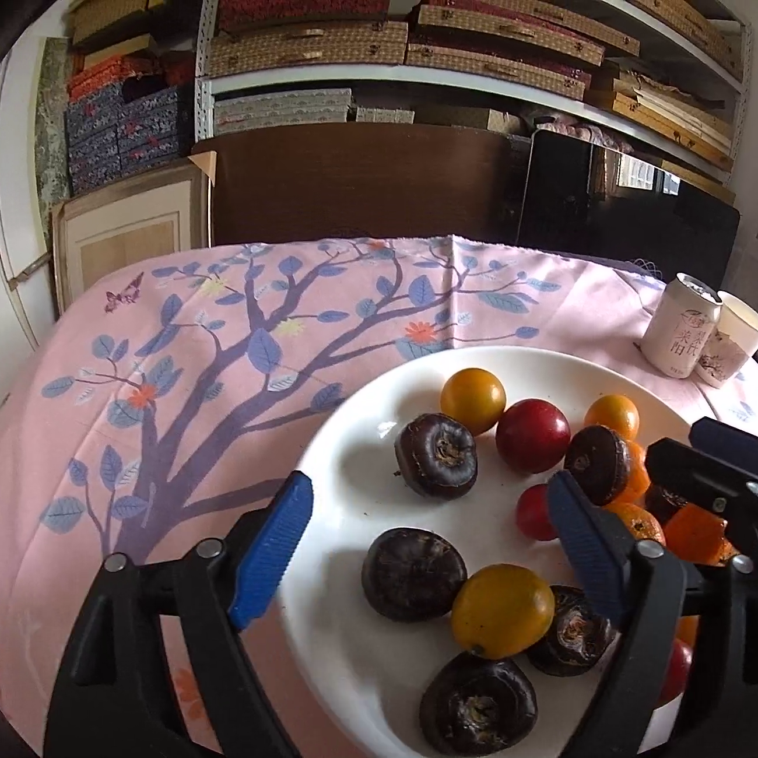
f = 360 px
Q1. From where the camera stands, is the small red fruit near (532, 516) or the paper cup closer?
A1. small red fruit

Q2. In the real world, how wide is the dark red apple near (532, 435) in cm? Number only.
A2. 4.0

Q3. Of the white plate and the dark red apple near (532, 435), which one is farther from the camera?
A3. dark red apple

